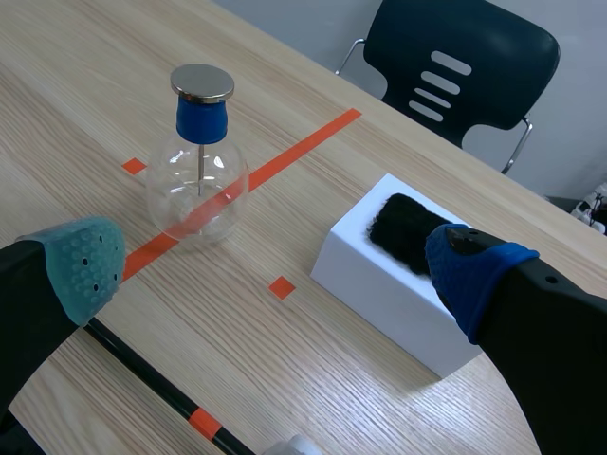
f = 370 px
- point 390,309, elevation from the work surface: 0.040 metres
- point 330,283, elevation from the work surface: 0.015 metres
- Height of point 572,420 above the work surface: 0.253 metres
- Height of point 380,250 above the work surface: 0.079 metres
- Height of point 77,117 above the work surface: 0.000 metres
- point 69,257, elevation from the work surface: 0.229 metres
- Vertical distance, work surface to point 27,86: 0.000 metres
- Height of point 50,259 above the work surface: 0.232 metres
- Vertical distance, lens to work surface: 0.315 metres
